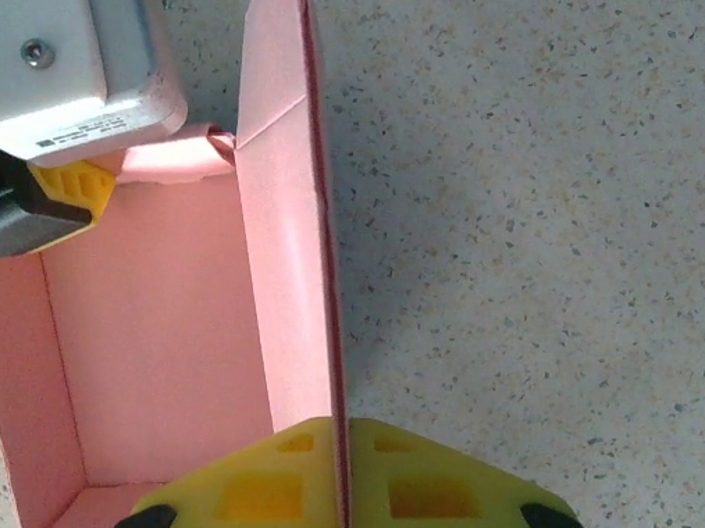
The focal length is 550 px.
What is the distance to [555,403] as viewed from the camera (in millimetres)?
232

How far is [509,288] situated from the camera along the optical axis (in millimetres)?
225

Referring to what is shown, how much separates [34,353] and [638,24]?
0.273 metres

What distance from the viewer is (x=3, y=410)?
20.4 cm

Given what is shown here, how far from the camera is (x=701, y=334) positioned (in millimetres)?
222

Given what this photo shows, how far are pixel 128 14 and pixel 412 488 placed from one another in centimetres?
9.9

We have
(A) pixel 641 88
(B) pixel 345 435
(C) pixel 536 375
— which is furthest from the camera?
(C) pixel 536 375

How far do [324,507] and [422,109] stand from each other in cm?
18.0

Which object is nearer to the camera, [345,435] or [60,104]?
[345,435]

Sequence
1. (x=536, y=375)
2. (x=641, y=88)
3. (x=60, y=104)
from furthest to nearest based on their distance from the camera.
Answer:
(x=536, y=375)
(x=641, y=88)
(x=60, y=104)

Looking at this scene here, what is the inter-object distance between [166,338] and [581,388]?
0.177 m

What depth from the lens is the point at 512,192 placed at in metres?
0.218

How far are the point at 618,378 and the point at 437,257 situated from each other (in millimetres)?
90

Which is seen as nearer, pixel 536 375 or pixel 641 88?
pixel 641 88

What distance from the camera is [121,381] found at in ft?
0.780

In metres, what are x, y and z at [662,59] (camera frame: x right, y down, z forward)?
(0.118, -0.078, 0.205)

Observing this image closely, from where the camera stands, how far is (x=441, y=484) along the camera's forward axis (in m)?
0.072

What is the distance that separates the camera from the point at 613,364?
22.7 centimetres

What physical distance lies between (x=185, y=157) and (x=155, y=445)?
0.129 meters

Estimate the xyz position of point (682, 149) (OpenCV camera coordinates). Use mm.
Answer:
(127, -44, 210)

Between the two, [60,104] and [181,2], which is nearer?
[60,104]

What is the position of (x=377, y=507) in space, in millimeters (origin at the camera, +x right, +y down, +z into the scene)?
(3, 28, 63)

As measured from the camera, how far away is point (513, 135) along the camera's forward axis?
0.215 meters
